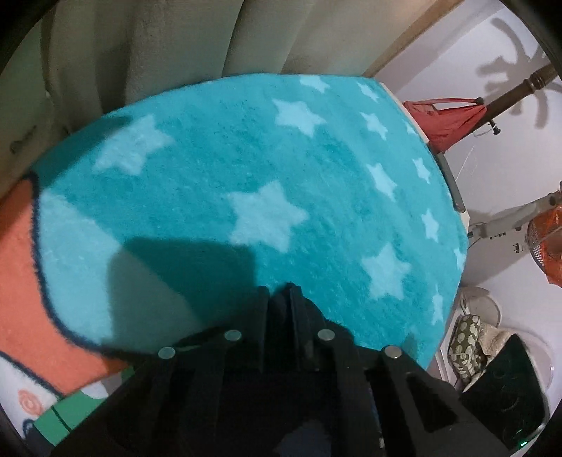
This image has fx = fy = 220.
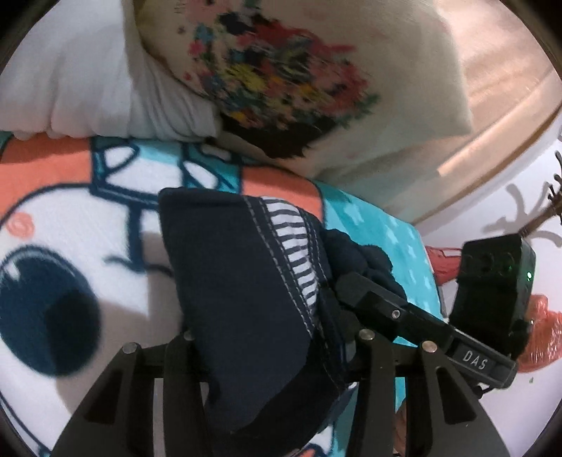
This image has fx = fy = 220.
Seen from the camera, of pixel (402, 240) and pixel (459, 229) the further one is pixel (459, 229).
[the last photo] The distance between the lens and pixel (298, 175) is 29 cm.
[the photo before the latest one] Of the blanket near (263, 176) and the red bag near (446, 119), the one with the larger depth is the red bag.
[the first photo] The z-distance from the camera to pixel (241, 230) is 14 cm.
